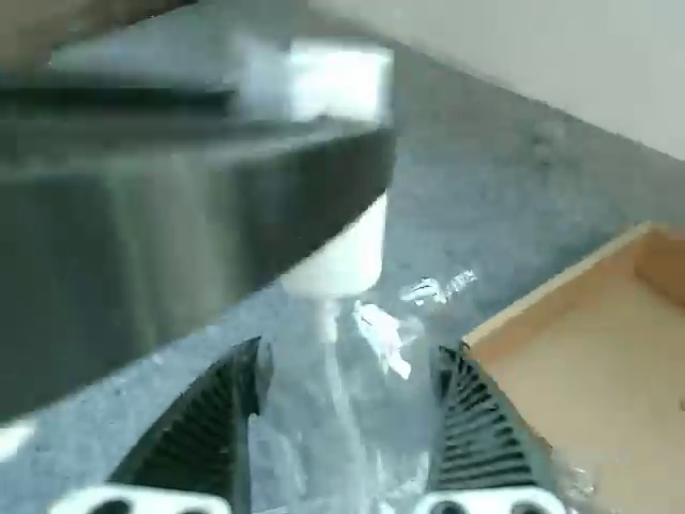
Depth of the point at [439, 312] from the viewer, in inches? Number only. 11.9
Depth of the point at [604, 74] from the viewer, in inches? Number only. 15.5
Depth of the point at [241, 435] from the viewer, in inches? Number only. 3.7
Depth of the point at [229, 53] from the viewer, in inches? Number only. 21.7
